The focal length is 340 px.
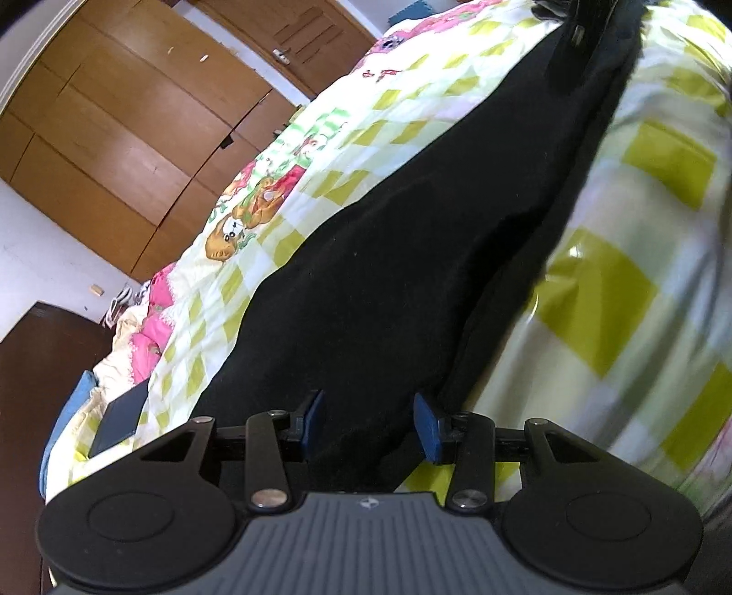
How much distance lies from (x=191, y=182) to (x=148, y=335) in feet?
5.327

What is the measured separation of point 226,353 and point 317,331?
212 mm

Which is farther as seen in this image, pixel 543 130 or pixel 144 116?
pixel 144 116

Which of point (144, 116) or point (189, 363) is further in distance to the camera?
point (144, 116)

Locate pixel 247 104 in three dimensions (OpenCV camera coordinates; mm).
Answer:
(-827, -1464, 1887)

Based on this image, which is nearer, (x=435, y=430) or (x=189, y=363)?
(x=435, y=430)

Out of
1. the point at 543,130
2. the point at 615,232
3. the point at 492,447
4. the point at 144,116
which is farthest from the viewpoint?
the point at 144,116

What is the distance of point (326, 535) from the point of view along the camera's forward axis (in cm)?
4.7

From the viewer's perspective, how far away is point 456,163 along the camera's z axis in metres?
0.238

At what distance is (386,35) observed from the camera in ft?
3.748

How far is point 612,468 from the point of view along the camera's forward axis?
0.057m

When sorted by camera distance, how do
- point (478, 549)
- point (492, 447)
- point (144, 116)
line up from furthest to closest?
point (144, 116) → point (492, 447) → point (478, 549)

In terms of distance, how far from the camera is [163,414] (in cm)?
46.0

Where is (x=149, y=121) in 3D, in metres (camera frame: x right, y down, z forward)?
(-1.454, -1.314, 1.636)

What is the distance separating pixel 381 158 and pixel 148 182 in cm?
220.0

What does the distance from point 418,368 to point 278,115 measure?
244.6cm

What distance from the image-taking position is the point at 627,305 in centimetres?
11.8

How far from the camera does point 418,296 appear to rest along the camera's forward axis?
7.78 inches

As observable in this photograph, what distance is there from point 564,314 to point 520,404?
47 millimetres

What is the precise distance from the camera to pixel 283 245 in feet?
1.392

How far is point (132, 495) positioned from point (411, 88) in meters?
0.662

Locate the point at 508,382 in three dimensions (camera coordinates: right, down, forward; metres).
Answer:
(0.065, 0.029, 0.147)

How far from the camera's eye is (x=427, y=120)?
1.243 ft
